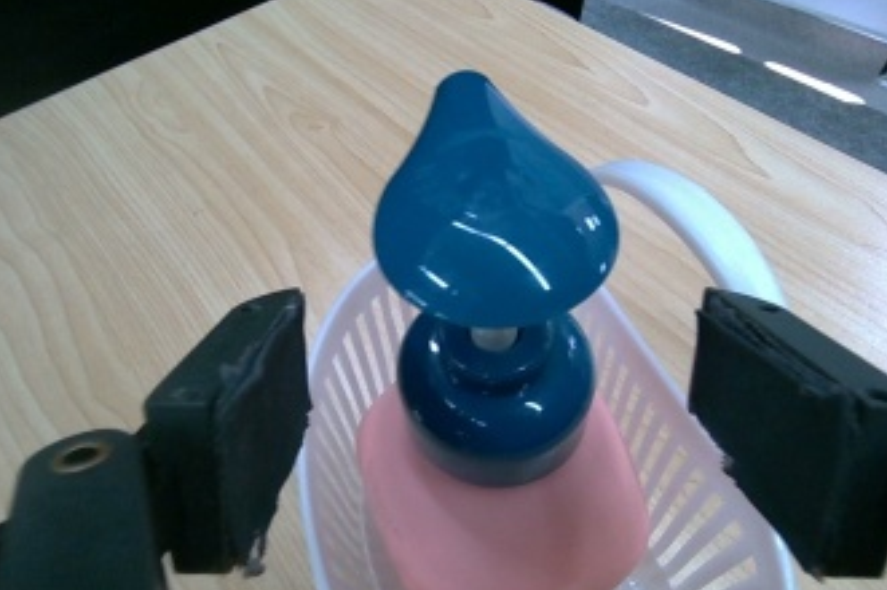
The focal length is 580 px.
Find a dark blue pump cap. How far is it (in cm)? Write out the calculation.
Pixel: (494, 218)
Opposite edges: (411, 156), (573, 305)
Size in pixels = sqrt((573 - 411)^2 + (305 - 156)^2) = 220 px
Physical size ≈ 2.7 cm
Distance = focal length * physical size / size in pixels = 580 * 2.7 / 220 = 7.1 cm
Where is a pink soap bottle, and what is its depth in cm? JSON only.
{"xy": [507, 518], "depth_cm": 12.0}
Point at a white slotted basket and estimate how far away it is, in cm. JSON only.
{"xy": [711, 567], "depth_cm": 15.2}
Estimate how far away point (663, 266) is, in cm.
28.5
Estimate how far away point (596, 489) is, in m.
0.126
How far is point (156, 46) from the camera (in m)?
1.126
